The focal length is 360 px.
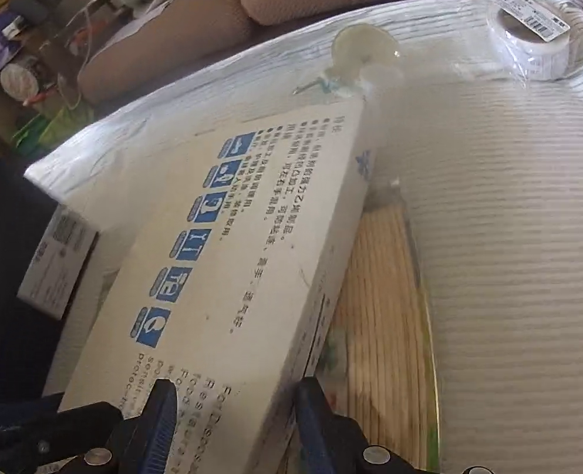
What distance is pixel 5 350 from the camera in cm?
18.2

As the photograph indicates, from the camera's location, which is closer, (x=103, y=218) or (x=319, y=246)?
(x=319, y=246)

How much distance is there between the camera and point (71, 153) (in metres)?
0.426

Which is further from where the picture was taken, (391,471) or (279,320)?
(279,320)

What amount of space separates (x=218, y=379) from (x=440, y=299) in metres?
0.093

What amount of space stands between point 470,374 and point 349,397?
0.048 metres

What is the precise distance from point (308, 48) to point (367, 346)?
253 millimetres

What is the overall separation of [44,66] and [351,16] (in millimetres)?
1641

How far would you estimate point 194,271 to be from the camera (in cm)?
15.5

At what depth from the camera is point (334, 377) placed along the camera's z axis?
12.9 cm

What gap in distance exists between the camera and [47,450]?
9.0cm

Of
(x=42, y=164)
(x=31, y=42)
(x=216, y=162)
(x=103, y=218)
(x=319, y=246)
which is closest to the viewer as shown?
(x=319, y=246)

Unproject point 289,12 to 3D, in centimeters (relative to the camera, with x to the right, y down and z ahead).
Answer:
(1.7, -48.6, 67.3)

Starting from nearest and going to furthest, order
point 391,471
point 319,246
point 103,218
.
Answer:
point 391,471, point 319,246, point 103,218

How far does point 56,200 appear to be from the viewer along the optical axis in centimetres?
24.2

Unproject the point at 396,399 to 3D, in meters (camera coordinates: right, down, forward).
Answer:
(0.039, 0.055, 0.115)

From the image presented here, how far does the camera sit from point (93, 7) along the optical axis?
937mm

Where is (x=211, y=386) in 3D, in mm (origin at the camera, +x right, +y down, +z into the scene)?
(-28, 53, 117)

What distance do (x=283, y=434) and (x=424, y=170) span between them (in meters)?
0.142

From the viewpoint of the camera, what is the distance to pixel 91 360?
157 millimetres

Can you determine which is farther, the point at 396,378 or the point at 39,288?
the point at 39,288

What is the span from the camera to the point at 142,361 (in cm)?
14.0

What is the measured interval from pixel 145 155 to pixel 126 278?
0.175 meters
